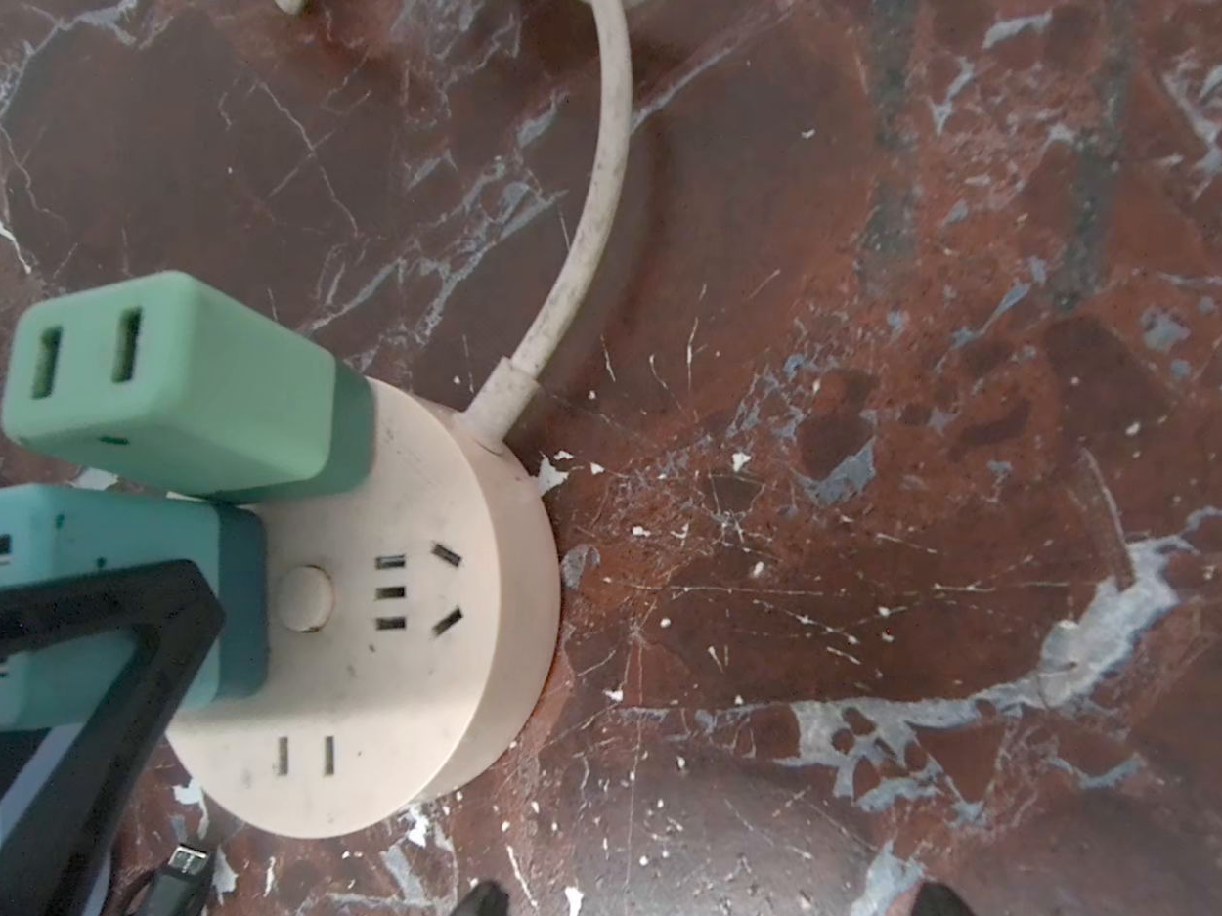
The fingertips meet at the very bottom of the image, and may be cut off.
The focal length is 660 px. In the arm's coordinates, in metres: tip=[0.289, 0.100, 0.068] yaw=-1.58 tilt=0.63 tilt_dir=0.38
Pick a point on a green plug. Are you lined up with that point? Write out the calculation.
Green plug: at (174, 380)
Spot straight below the gripper: (764, 798)
Offset right in the picture ≈ -0.084 m
Offset up in the picture ≈ 0.076 m
Picture right, in the arm's axes = (cos(yaw), sin(yaw)) = (cos(-1.58), sin(-1.58)) = (-0.009, -1.000)
Picture up, in the arm's axes = (-sin(yaw), cos(yaw)) = (1.000, -0.009)
Move = offset right × picture right + offset up × picture up = -0.084 × (-0.009, -1.000) + 0.076 × (1.000, -0.009) = (0.077, 0.083) m
Goal = tip + move = (0.289, 0.100) + (0.077, 0.083) = (0.366, 0.183) m
Length of the move = √(0.077² + 0.083²) = 0.113 m
Lined up (within 0.02 m)? 0.113 ≥ 0.02, so no
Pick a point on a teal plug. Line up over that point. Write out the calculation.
Teal plug: at (93, 535)
Spot straight below the gripper: (764, 798)
Offset right in the picture ≈ -0.113 m
Offset up in the picture ≈ 0.054 m
Picture right, in the arm's axes = (cos(yaw), sin(yaw)) = (cos(-1.58), sin(-1.58)) = (-0.009, -1.000)
Picture up, in the arm's axes = (-sin(yaw), cos(yaw)) = (1.000, -0.009)
Move = offset right × picture right + offset up × picture up = -0.113 × (-0.009, -1.000) + 0.054 × (1.000, -0.009) = (0.055, 0.113) m
Goal = tip + move = (0.289, 0.100) + (0.055, 0.113) = (0.344, 0.213) m
Length of the move = √(0.055² + 0.113²) = 0.126 m
Lined up before moving (within 0.02 m)? 0.126 ≥ 0.02, so no
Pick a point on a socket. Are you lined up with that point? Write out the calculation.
Socket: at (415, 676)
Spot straight below the gripper: (764, 798)
Offset right in the picture ≈ -0.071 m
Offset up in the picture ≈ 0.027 m
Picture right, in the arm's axes = (cos(yaw), sin(yaw)) = (cos(-1.58), sin(-1.58)) = (-0.009, -1.000)
Picture up, in the arm's axes = (-sin(yaw), cos(yaw)) = (1.000, -0.009)
Move = offset right × picture right + offset up × picture up = -0.071 × (-0.009, -1.000) + 0.027 × (1.000, -0.009) = (0.028, 0.071) m
Goal = tip + move = (0.289, 0.100) + (0.028, 0.071) = (0.317, 0.171) m
Length of the move = √(0.028² + 0.071²) = 0.076 m
Lined up (within 0.02 m)? 0.076 ≥ 0.02, so no
